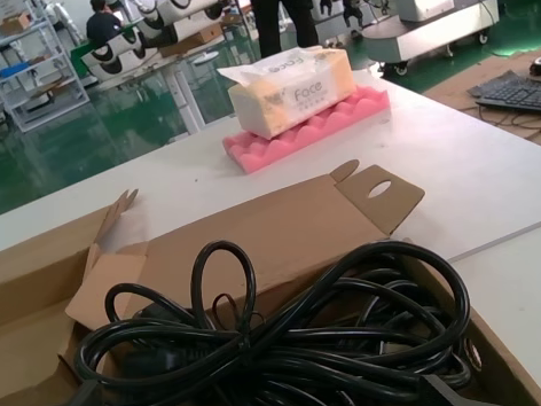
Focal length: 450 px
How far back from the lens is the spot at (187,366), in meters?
0.217 m
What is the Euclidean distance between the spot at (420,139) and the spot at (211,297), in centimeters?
31.6 cm
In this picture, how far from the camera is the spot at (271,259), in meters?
0.378 m
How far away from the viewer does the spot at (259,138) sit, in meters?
0.644 m
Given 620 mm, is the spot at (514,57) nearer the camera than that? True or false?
False
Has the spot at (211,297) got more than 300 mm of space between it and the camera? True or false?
True
